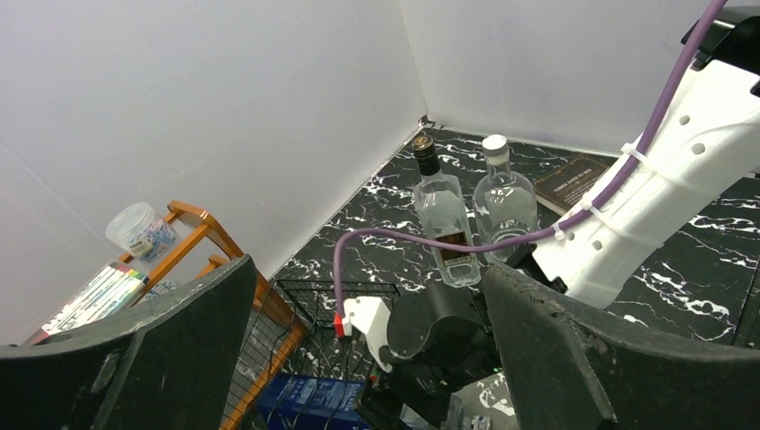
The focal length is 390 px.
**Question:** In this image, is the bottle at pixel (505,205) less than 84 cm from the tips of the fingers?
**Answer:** yes

